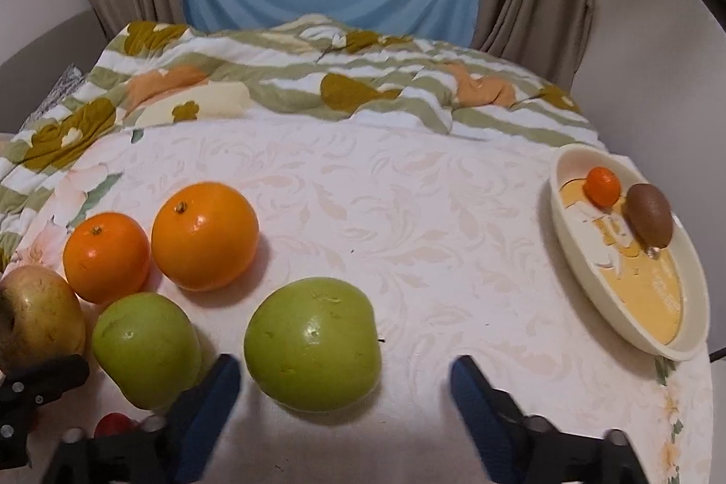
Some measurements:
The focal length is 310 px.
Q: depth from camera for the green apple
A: ~10 cm
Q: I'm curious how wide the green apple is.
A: ~5 cm
